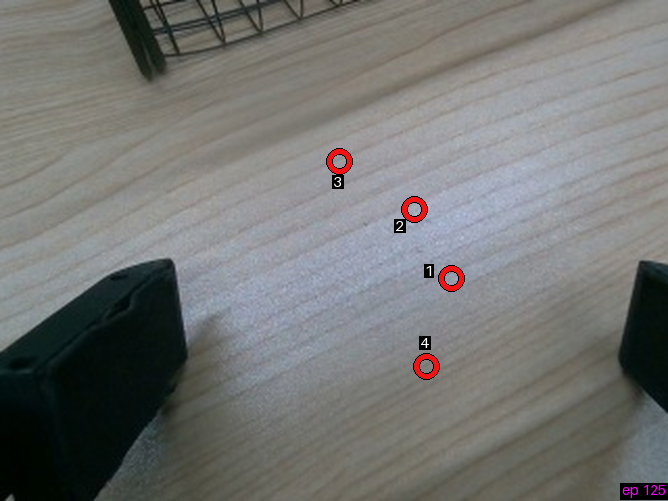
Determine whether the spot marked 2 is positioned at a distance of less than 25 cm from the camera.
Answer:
Yep.
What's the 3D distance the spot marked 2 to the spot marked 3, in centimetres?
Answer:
2.4 cm.
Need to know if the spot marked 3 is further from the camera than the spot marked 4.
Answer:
Yep.
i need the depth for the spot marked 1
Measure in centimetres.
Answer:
10.4 cm.
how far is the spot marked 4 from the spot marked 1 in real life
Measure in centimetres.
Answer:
2.1 cm.
